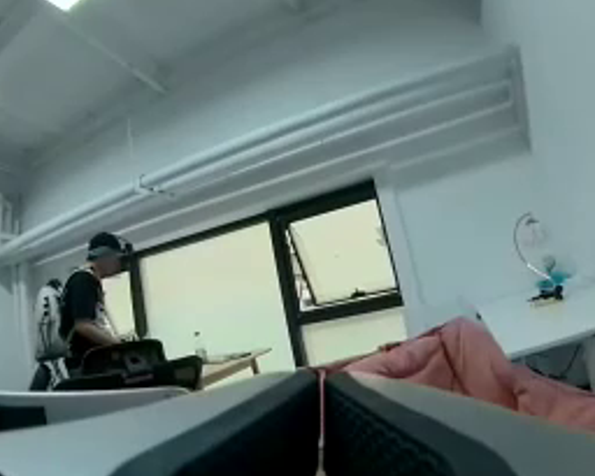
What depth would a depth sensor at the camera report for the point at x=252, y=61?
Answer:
I'd estimate 8.5 feet.
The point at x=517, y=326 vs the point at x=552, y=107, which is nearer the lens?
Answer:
That would be the point at x=517, y=326.
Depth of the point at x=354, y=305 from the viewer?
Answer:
Close to 8.3 feet.
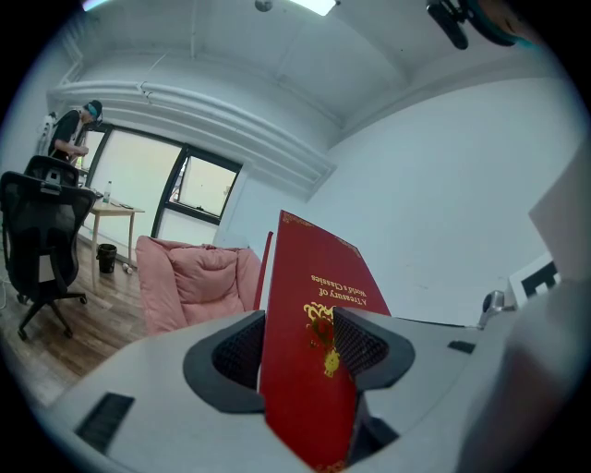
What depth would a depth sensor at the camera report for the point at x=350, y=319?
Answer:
I'd estimate 0.3 feet.
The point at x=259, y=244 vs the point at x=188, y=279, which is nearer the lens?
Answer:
That would be the point at x=188, y=279.
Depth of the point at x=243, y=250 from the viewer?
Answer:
Close to 2.6 feet.
